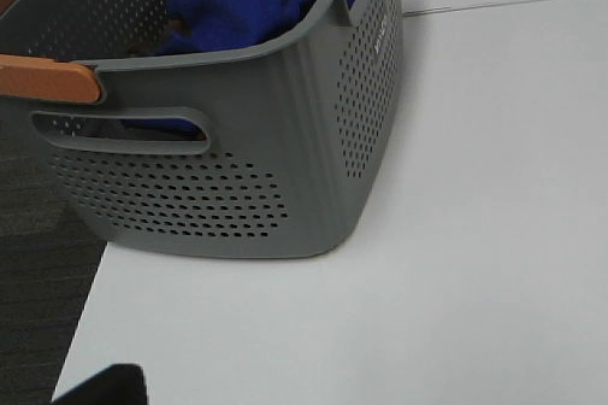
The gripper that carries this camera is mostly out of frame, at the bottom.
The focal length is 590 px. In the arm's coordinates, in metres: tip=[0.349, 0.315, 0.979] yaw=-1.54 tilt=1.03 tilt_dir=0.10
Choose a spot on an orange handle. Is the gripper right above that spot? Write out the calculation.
Orange handle: pixel (43, 77)
Spot straight below the gripper: below the picture
Offset right in the picture ≈ -0.195 m
Offset up in the picture ≈ 0.231 m
Picture right, in the arm's axes = (cos(yaw), sin(yaw)) = (cos(-1.54), sin(-1.54)) = (0.031, -1.000)
Picture up, in the arm's axes = (-sin(yaw), cos(yaw)) = (1.000, 0.031)
Move = offset right × picture right + offset up × picture up = -0.195 × (0.031, -1.000) + 0.231 × (1.000, 0.031) = (0.225, 0.202) m
Goal = tip + move = (0.349, 0.315) + (0.225, 0.202) = (0.574, 0.517) m
Distance to move = √(0.225² + 0.202²) = 0.302 m
Lined up (within 0.02 m)? 0.302 ≥ 0.02, so no
